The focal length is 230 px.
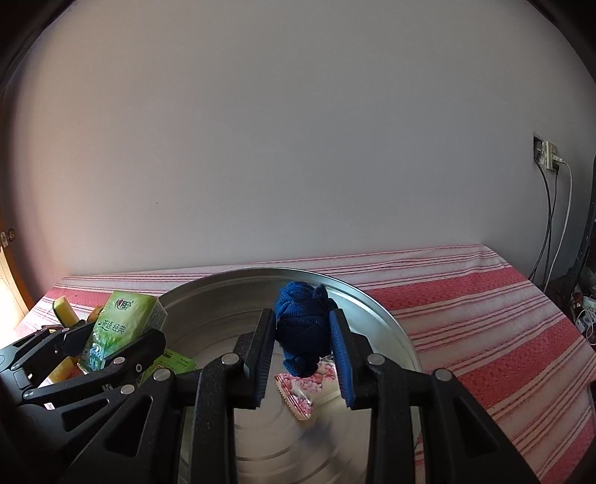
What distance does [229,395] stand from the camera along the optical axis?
0.065 m

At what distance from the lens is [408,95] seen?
0.956 ft

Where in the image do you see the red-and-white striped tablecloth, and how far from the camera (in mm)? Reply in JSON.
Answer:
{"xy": [484, 317], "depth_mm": 229}

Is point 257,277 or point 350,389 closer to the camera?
point 350,389

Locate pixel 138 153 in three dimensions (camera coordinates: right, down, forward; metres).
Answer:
(-0.319, -0.202, 0.332)

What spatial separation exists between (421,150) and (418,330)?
30.7 centimetres

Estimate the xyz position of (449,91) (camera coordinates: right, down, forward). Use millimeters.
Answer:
(281, -311, 276)

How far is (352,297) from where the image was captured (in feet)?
0.732

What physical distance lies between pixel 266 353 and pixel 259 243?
1.123 feet

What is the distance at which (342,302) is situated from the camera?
0.232 m

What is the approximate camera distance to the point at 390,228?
412mm

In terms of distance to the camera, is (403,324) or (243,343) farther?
(403,324)

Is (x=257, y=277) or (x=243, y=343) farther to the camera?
(x=257, y=277)

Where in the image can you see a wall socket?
(548, 153)

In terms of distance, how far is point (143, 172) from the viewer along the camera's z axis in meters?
0.350

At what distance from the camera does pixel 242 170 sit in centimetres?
36.1

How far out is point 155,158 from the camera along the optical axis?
340 mm

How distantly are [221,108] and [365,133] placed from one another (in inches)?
9.63

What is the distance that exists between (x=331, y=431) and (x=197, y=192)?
408 mm

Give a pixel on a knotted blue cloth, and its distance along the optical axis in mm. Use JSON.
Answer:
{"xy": [304, 328], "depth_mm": 114}
